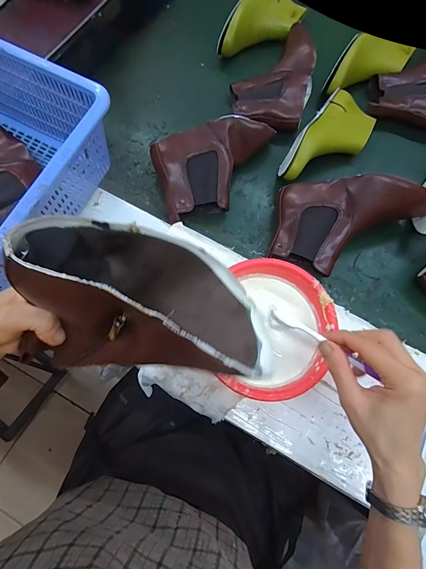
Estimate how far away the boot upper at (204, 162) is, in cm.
56.8
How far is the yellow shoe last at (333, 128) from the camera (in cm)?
58.8
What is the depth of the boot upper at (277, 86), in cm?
64.8
